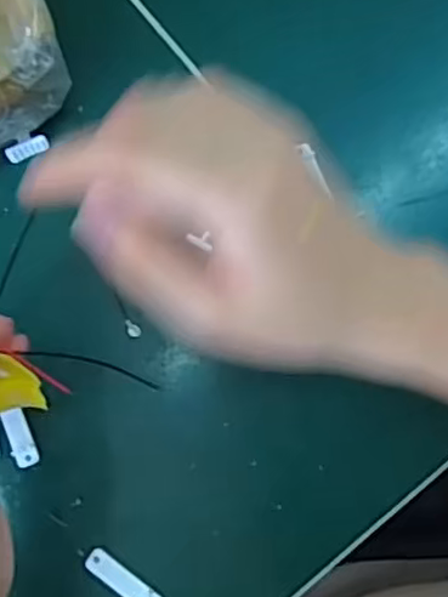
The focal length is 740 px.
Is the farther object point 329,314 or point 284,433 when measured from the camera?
point 284,433

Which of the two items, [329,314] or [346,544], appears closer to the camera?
[329,314]

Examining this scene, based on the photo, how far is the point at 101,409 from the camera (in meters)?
0.349

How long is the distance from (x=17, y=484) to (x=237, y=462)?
0.100m

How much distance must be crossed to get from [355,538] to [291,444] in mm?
48

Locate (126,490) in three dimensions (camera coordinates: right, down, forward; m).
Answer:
(-0.044, 0.086, 0.347)

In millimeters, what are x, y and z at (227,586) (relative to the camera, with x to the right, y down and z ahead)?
(1, 125, 343)

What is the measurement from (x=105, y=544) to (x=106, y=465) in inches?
1.31

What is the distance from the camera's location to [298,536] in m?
0.344

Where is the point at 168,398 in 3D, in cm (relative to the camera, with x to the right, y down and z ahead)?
(-2.6, 4.5, 34.8)

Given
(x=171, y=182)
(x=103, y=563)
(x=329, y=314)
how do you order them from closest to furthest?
(x=171, y=182) → (x=329, y=314) → (x=103, y=563)

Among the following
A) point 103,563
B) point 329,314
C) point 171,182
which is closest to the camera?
point 171,182

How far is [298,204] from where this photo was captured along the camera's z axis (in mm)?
225

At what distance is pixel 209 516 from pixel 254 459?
32 mm

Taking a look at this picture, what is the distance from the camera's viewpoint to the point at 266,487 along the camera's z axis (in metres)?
0.346

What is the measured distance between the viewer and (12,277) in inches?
13.98

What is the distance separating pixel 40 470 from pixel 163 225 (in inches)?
6.76

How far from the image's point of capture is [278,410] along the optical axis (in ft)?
1.138

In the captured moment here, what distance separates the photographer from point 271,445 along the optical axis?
346 mm

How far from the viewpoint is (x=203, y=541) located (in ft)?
1.127

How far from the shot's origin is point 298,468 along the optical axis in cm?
34.6

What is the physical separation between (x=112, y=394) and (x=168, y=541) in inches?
2.70

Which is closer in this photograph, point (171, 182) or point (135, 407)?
point (171, 182)
